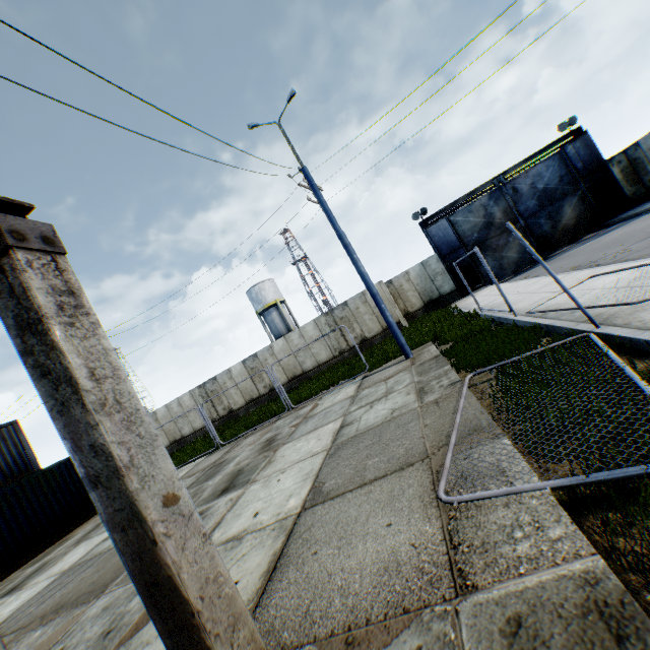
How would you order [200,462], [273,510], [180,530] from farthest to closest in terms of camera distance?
[200,462] → [273,510] → [180,530]

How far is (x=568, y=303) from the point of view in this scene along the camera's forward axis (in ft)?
24.5

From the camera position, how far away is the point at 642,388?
10.4 feet

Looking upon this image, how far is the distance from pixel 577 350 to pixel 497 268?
19.4 metres

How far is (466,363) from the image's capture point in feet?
23.8

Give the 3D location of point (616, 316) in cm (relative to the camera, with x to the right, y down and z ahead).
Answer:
(472, -14, 525)

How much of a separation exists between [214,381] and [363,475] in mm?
20976

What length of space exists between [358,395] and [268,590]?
22.5 ft

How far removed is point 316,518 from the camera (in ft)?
13.6

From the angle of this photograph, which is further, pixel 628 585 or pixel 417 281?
pixel 417 281

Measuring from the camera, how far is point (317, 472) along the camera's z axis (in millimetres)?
5613

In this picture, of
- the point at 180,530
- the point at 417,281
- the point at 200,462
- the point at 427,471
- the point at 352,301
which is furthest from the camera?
the point at 417,281

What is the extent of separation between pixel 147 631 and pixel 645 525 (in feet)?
16.1

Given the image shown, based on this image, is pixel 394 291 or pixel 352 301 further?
pixel 394 291

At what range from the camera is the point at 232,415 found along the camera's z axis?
23.5m

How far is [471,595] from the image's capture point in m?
2.12

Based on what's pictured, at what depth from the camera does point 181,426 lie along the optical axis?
80.5 feet

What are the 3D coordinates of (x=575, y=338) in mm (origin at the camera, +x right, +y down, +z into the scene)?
(4062, 222, 5273)

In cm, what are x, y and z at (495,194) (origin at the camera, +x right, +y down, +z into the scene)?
(1139, -874, 2177)

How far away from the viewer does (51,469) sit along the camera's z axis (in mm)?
14516

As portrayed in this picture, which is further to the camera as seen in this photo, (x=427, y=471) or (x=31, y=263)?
(x=427, y=471)

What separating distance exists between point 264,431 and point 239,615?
11.2m

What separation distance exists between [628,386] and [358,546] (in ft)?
11.0
